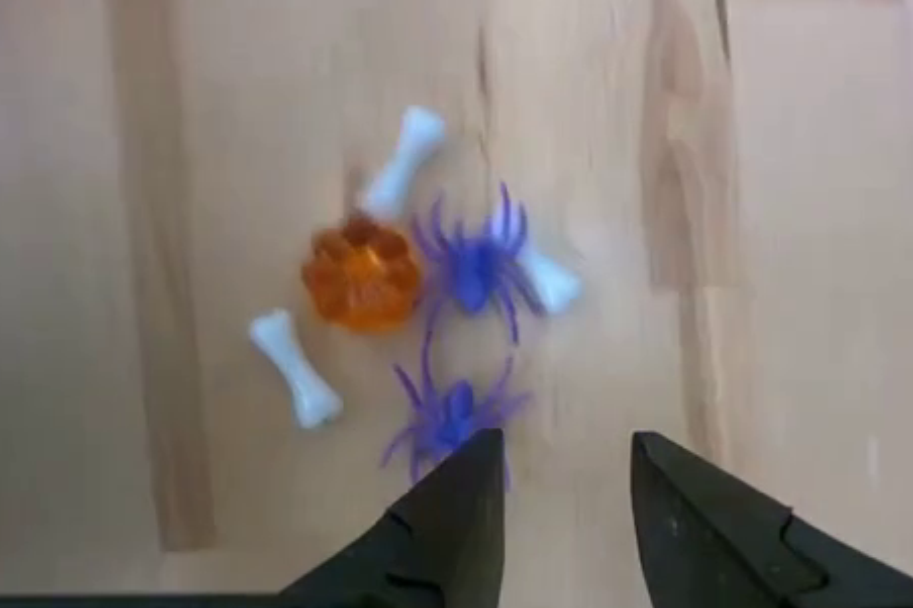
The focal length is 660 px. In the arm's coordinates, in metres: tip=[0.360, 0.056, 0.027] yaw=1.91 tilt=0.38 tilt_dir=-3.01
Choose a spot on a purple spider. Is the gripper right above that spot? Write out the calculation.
Purple spider: at (449, 415)
Spot straight below the gripper: (544, 436)
Offset right in the picture ≈ -0.020 m
Offset up in the picture ≈ 0.005 m
Picture right, in the arm's axes = (cos(yaw), sin(yaw)) = (cos(1.91), sin(1.91)) = (-0.333, 0.943)
Picture up, in the arm's axes = (-sin(yaw), cos(yaw)) = (-0.943, -0.333)
Move = offset right × picture right + offset up × picture up = -0.020 × (-0.333, 0.943) + 0.005 × (-0.943, -0.333) = (0.002, -0.021) m
Goal = tip + move = (0.360, 0.056) + (0.002, -0.021) = (0.362, 0.035) m
Distance to move = √(0.002² + (-0.021)²) = 0.021 m
Lined up (within 0.02 m)? 0.021 ≥ 0.02, so no
